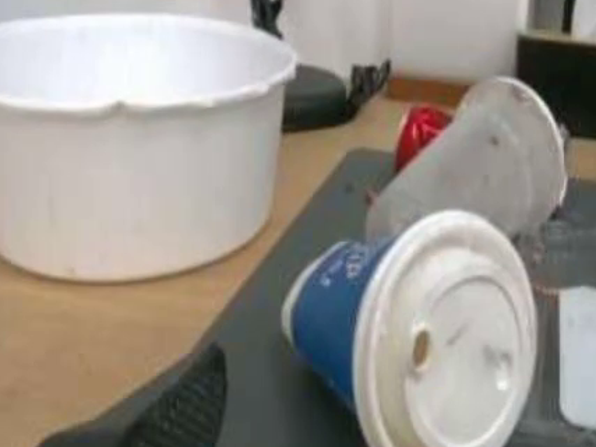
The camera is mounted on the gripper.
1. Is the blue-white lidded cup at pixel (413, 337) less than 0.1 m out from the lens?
no
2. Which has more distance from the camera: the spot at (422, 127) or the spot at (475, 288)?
the spot at (422, 127)
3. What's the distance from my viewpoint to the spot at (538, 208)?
approximately 0.441 m
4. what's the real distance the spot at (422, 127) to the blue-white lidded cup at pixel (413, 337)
approximately 0.307 m
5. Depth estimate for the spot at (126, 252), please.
approximately 0.435 m
